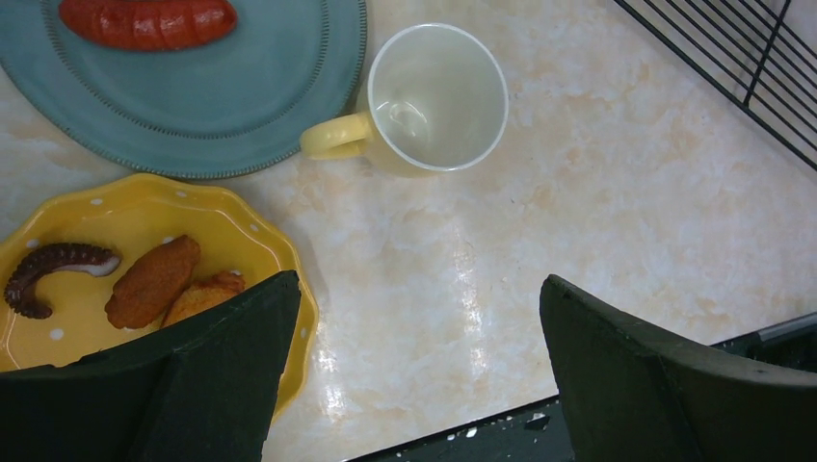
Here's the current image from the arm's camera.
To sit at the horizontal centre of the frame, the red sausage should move right.
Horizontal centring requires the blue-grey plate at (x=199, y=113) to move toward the right.
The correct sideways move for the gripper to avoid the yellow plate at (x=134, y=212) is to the right.
